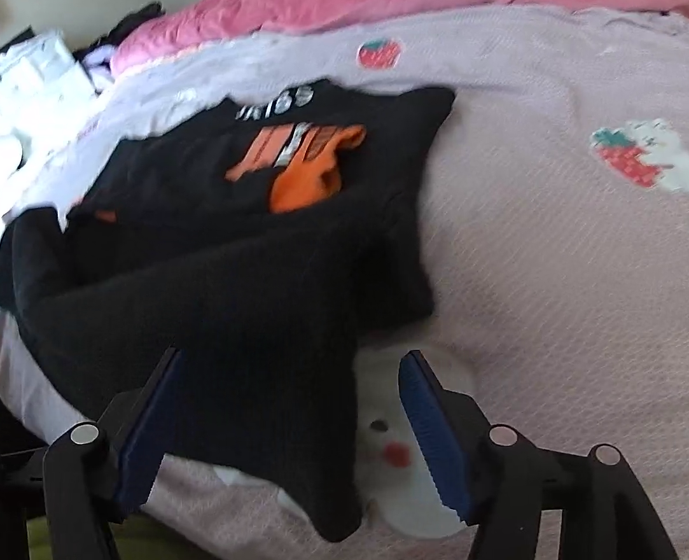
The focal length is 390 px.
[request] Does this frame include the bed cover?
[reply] yes
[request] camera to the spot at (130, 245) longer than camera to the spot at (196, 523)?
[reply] yes
